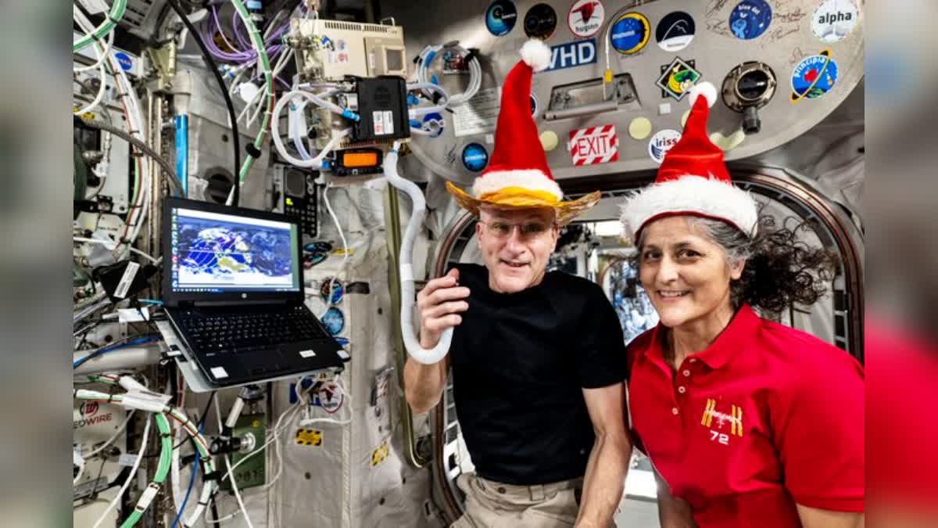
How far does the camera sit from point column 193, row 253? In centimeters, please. 118.6
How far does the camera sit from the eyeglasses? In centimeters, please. 111.1
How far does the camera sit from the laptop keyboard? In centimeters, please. 120.1
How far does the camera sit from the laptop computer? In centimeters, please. 125.8
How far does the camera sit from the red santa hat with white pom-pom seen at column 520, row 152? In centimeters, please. 116.8
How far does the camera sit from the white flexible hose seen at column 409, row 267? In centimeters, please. 100.8
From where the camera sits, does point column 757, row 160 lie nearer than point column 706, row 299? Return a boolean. false
